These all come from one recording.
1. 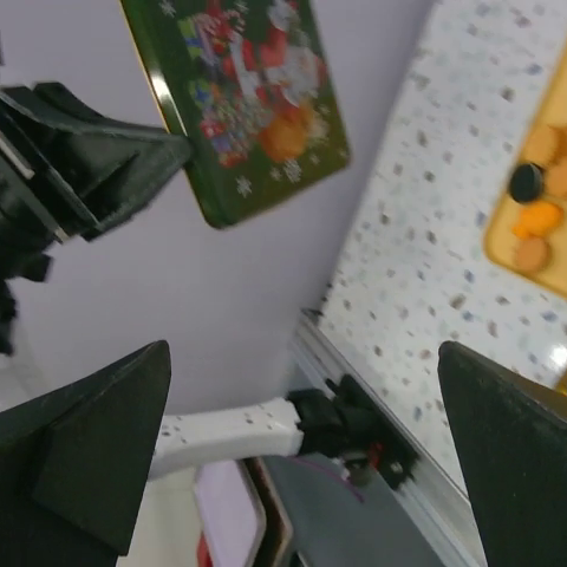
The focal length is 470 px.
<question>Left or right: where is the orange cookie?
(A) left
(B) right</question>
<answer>(B) right</answer>
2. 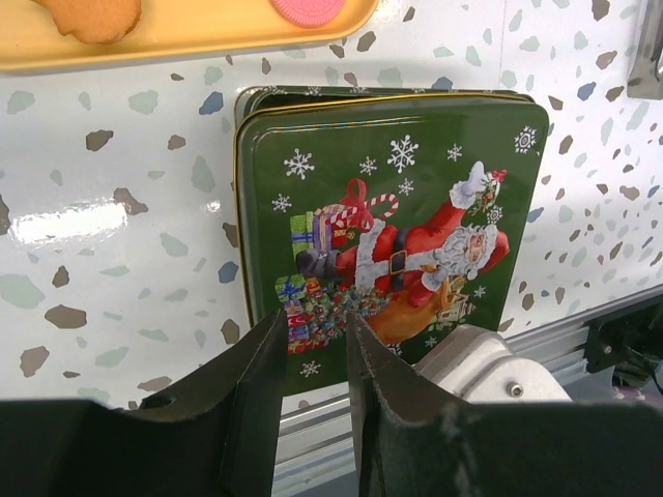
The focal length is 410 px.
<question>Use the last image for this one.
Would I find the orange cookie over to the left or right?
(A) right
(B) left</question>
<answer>(B) left</answer>
